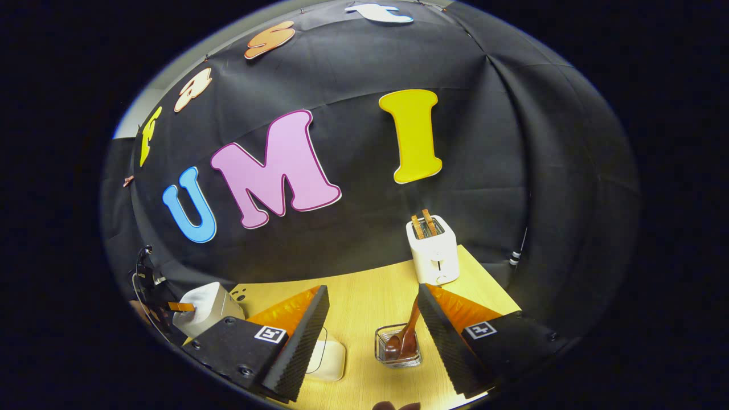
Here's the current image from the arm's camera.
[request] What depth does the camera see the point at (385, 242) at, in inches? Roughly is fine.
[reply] 23 inches
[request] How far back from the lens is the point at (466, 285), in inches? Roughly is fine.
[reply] 16 inches
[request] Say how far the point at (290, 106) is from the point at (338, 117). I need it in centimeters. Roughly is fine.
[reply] 14 centimeters
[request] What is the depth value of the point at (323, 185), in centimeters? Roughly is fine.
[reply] 47 centimeters
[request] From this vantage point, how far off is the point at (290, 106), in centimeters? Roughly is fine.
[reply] 37 centimeters
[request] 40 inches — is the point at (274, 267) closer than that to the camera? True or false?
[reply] true
